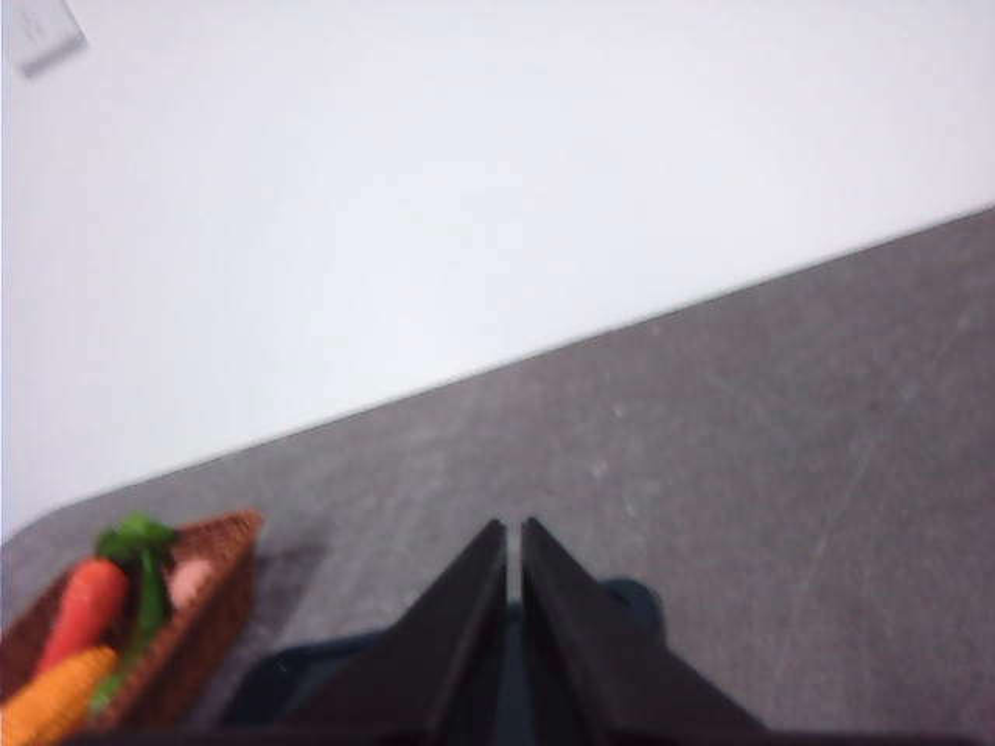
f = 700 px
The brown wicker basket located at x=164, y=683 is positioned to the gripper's left.
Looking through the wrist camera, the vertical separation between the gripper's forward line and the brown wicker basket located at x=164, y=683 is 260 millimetres down.
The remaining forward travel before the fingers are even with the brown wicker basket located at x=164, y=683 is 226 millimetres.
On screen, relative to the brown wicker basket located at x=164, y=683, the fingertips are higher.
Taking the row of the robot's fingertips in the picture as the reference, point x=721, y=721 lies below it.
